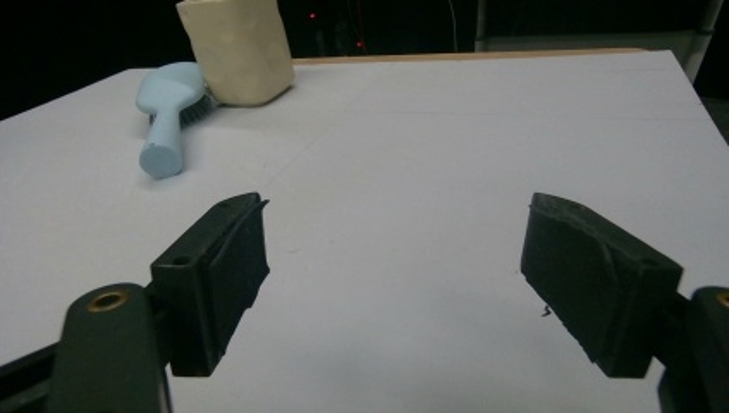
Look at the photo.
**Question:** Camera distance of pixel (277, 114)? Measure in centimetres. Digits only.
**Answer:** 38.4

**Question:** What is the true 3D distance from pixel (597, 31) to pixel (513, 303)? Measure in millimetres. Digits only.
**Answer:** 1615

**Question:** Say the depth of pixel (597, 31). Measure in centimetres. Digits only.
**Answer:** 137.8

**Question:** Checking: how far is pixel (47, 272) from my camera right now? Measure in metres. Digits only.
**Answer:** 0.226

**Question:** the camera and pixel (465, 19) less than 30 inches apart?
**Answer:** nope

